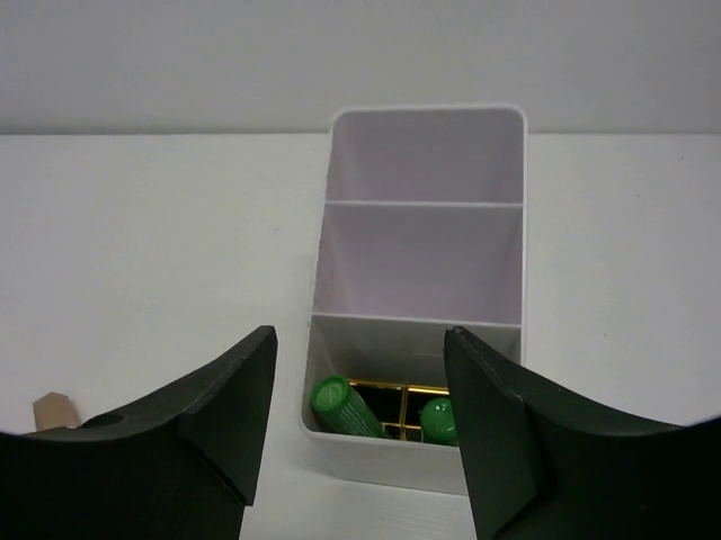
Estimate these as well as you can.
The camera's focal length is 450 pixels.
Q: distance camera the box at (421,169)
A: 24.7 centimetres
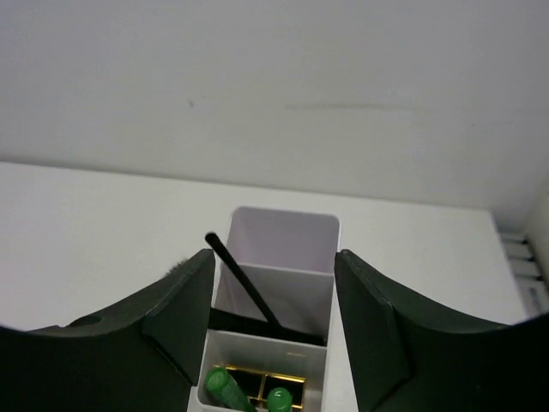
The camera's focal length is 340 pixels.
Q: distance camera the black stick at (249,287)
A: 27.1 centimetres
